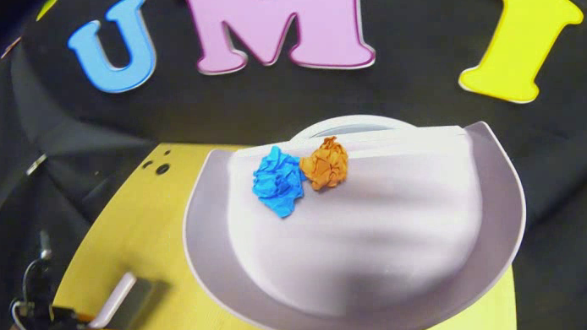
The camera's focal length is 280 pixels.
Farther one, the spot at pixel 307,164 or the spot at pixel 559,168?
The spot at pixel 559,168
Which of the spot at pixel 257,321 and the spot at pixel 262,18 is at the front, depth-wise?
The spot at pixel 257,321
Find the depth of the spot at pixel 448,226. Give it in centimetres.
About 13.8 centimeters
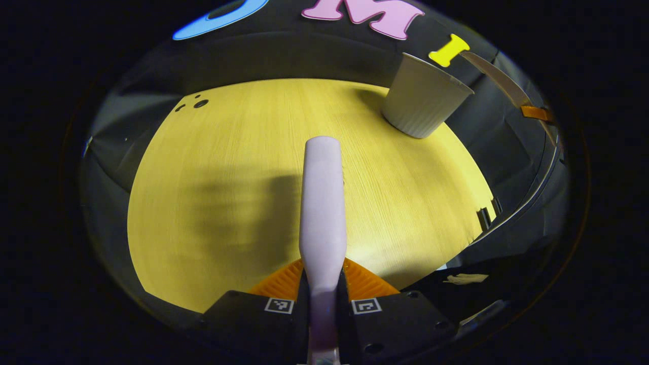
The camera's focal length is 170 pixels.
Farther one, the spot at pixel 297,216 or the spot at pixel 251,150?
The spot at pixel 251,150
Which of the spot at pixel 438,130 and the spot at pixel 401,162 is at the front, depth-wise?
The spot at pixel 401,162
Find the depth of the spot at pixel 435,260. Give it in centimetres.
About 22.2 centimeters
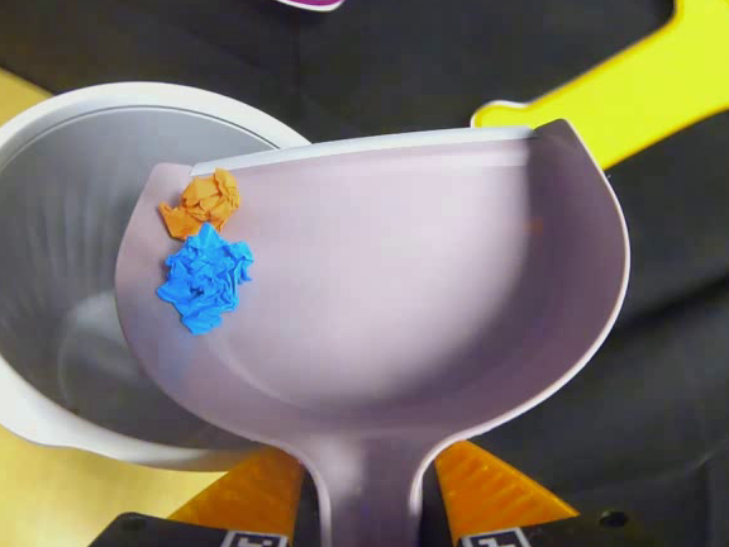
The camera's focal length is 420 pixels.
Farther one, the spot at pixel 462,361 or the spot at pixel 684,258?
The spot at pixel 684,258
Which of the spot at pixel 362,451 and the spot at pixel 586,395 is at the front, depth-wise?
The spot at pixel 362,451
Find the depth of the spot at pixel 413,227. Give it in centimetres.
About 16.5 centimeters
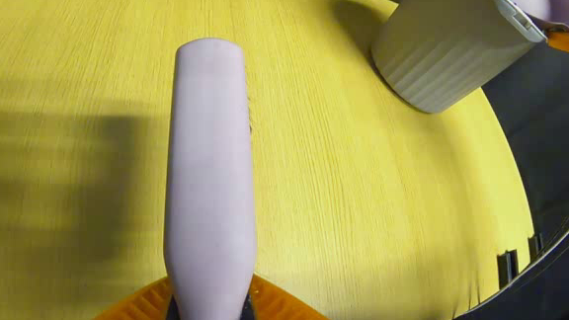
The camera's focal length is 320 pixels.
Farther one, the spot at pixel 48,48 or the spot at pixel 215,312?
The spot at pixel 48,48
Which of the spot at pixel 68,51 and the spot at pixel 25,232 is at the front, depth-wise?
The spot at pixel 25,232
Find the depth of the spot at pixel 352,110. Give it in centimetres.
About 40.3 centimeters
